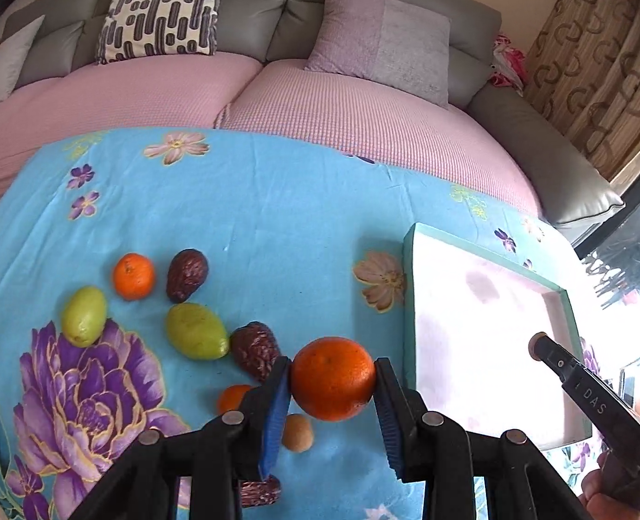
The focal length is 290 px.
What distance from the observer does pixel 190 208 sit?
0.266m

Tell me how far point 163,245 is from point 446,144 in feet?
1.741

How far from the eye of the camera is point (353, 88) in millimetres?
565

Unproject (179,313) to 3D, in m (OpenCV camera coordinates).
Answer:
(-0.098, 0.035, 0.179)

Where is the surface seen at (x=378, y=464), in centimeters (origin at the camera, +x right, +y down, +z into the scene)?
(4.3, 15.1, 16.9)

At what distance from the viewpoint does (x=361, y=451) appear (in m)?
0.174

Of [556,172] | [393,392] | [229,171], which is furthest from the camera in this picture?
[556,172]

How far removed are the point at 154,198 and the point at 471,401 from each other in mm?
376

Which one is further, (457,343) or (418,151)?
(418,151)

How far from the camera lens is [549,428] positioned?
20.7 cm

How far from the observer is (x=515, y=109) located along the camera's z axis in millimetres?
692

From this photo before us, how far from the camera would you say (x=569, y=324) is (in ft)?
0.953

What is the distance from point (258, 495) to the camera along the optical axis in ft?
0.418

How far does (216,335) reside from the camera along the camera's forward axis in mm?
178

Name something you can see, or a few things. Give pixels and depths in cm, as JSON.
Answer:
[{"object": "small brown fruit", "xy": [297, 433], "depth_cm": 15.8}, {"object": "tray", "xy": [410, 297], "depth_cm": 24.1}]

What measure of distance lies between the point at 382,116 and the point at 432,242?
1.119ft

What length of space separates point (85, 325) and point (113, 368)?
0.039 meters

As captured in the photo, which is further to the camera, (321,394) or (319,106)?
(319,106)
